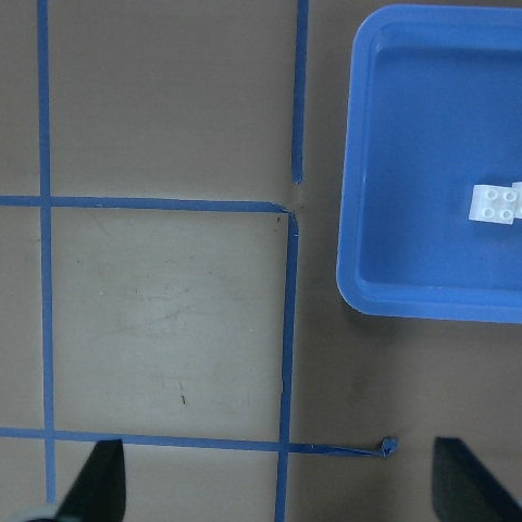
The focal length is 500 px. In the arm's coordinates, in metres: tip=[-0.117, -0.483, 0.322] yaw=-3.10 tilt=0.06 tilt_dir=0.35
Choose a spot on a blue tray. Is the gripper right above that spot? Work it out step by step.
Blue tray: at (470, 95)
Spot straight below the gripper: (275, 279)
Gap right in the image ≈ 0.177 m
Gap up in the image ≈ 0.170 m
Image right, in the arm's axes = (cos(yaw), sin(yaw)) = (cos(-3.10), sin(-3.10)) = (-0.999, -0.042)
Image up, in the arm's axes = (-sin(yaw), cos(yaw)) = (0.042, -0.999)
Move = gap right * image right + gap up * image up = 0.177 * (-0.999, -0.042) + 0.170 * (0.042, -0.999) = (-0.170, -0.177) m
New position = tip + move = (-0.117, -0.483) + (-0.170, -0.177) = (-0.287, -0.660) m
Length of the move = sqrt((-0.170)^2 + (-0.177)^2) = 0.245 m
Lined up (within 0.02 m)? 0.245 >= 0.02, so no
